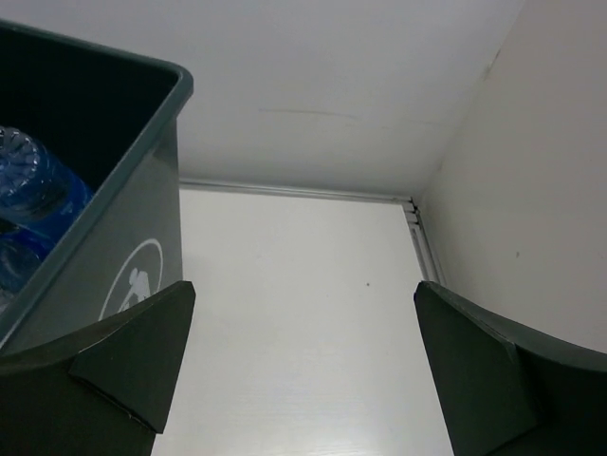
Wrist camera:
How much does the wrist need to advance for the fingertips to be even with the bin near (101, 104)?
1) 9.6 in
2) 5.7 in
1
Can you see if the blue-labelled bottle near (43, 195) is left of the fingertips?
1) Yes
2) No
1
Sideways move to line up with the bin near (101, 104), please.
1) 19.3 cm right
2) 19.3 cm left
2
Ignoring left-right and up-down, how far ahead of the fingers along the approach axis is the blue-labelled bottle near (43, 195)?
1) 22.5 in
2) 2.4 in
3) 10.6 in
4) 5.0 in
4
